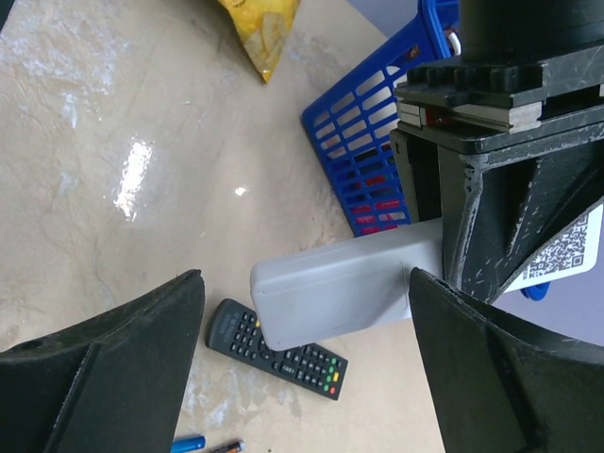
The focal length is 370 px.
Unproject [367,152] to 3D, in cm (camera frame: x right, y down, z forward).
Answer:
(6.3, -8.7, 40.5)

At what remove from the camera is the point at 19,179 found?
0.880ft

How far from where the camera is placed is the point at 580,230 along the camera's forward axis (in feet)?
0.500

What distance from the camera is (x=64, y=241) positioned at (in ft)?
0.922

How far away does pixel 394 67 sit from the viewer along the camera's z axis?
1.120 feet

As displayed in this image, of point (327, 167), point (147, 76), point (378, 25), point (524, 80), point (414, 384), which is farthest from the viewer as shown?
point (378, 25)

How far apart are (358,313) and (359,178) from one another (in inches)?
11.45

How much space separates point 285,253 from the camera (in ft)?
1.360

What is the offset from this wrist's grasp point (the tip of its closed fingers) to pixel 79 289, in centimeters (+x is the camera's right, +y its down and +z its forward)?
(-17.6, 2.6, 13.4)

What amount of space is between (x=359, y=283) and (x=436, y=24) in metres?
0.233

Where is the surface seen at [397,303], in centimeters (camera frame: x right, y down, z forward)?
(3.7, 3.0, 15.4)

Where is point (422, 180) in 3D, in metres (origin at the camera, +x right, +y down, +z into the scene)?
(0.048, -0.022, 0.159)

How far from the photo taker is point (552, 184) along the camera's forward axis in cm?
12.7

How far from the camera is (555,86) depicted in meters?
0.100

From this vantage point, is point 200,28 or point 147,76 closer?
point 147,76

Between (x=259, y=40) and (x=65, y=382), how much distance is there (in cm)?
39.6

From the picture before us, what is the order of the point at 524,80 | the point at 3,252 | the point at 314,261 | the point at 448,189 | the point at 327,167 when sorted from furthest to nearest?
the point at 327,167 → the point at 3,252 → the point at 314,261 → the point at 448,189 → the point at 524,80

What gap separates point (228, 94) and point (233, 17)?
7.3 cm

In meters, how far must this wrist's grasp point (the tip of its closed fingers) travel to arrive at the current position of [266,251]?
0.253

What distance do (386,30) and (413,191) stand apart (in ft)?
1.840

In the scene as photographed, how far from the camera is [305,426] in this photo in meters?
0.400

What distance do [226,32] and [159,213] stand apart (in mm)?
218

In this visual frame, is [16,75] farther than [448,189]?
Yes

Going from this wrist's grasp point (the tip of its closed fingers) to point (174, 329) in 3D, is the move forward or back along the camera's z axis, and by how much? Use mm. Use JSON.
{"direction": "back", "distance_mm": 35}

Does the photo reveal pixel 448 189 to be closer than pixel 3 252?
Yes

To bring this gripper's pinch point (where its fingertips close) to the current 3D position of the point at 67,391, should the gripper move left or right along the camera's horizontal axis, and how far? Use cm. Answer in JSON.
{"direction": "left", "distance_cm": 4.1}

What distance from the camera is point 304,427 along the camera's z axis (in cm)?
39.9
